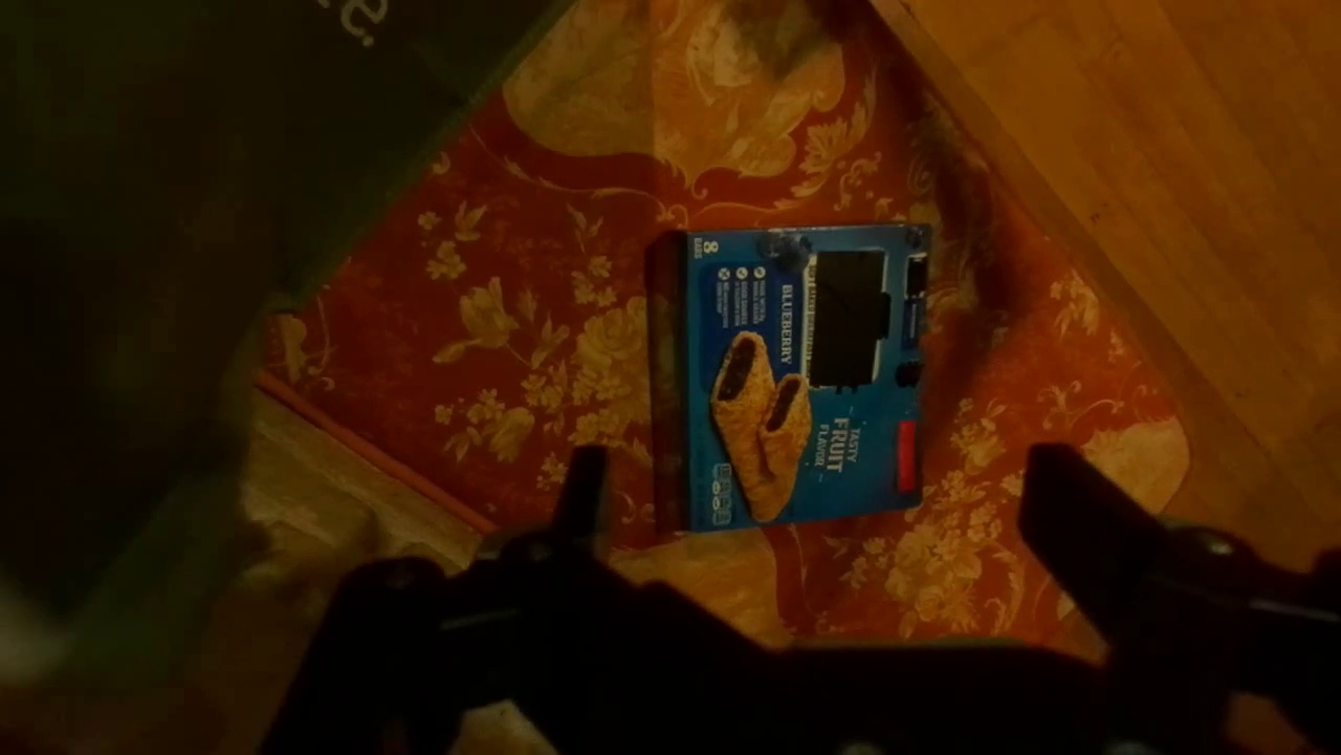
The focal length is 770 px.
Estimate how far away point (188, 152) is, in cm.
40.9
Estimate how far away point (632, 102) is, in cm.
47.9
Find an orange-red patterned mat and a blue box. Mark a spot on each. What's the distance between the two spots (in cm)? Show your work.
Orange-red patterned mat: pixel (555, 366), depth ≈ 52.0 cm
Blue box: pixel (800, 366), depth ≈ 52.3 cm
Offset in the image plane ≈ 16.6 cm
Depth offset = 52.3 − 52.0 = 0.3 cm
Distance = √(offset in the image plane² + depth offset²) = √(16.6² + 0.3²) = 16.6 cm
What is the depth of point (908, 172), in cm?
52.4
